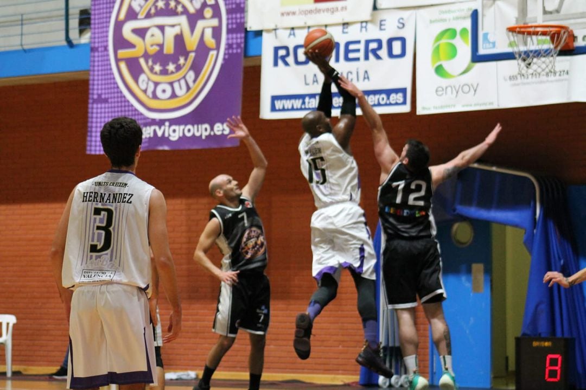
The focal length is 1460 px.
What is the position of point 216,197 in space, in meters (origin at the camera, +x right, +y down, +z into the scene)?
(-0.76, 0.02, 14.51)

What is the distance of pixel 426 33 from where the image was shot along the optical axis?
16.1 meters

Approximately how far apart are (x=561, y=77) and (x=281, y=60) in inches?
145

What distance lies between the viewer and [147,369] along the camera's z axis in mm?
7326

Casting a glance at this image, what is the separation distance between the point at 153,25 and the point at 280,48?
1.97 meters

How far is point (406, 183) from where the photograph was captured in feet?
40.9

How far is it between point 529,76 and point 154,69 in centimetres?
518

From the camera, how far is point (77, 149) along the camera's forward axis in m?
21.1

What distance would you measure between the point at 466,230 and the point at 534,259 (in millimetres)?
1923

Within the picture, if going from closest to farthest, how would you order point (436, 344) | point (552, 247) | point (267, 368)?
1. point (436, 344)
2. point (552, 247)
3. point (267, 368)

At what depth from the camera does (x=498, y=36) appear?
14624mm

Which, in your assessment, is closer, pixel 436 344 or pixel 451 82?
pixel 436 344

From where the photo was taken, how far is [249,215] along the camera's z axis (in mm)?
14446

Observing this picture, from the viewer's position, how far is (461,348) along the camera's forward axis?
55.5ft

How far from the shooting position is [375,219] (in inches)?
711

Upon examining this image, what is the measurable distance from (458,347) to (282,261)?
9.86ft

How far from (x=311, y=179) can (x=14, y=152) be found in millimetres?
9752

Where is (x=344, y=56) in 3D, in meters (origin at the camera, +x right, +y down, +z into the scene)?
(0.59, -1.57, 16.49)

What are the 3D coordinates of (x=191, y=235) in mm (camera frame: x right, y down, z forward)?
(-1384, 546, 19810)

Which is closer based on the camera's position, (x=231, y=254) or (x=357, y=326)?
(x=231, y=254)

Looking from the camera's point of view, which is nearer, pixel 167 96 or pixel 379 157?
pixel 379 157

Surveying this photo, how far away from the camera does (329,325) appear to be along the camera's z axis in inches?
722

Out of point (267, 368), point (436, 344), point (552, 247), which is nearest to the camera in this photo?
point (436, 344)
